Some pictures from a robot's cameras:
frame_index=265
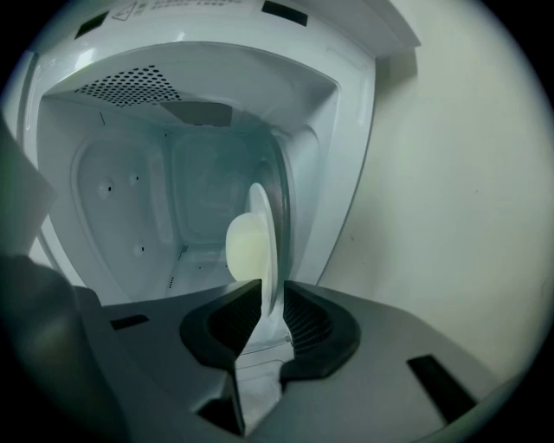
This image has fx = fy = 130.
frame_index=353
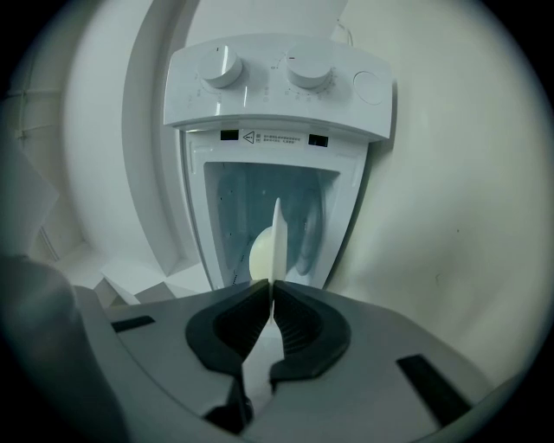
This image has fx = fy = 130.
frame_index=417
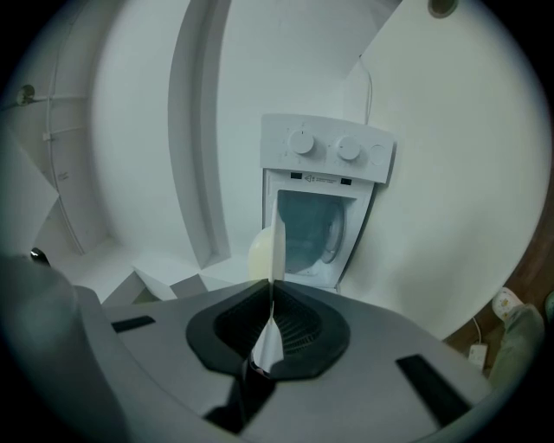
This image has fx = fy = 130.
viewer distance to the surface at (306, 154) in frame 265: 3.2 inches.
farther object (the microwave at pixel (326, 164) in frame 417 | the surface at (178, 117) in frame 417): The surface at (178, 117) in frame 417.
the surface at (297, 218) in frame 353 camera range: 17.8 inches.
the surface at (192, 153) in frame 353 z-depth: 5.5 inches.
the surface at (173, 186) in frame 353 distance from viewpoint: 20.0 inches.
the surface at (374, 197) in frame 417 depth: 10.3 inches.
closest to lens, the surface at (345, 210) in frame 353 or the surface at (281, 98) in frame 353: The surface at (281, 98) in frame 353.
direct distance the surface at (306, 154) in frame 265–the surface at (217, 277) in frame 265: 12.1 inches.
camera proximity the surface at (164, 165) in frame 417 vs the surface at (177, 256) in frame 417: The surface at (164, 165) in frame 417.
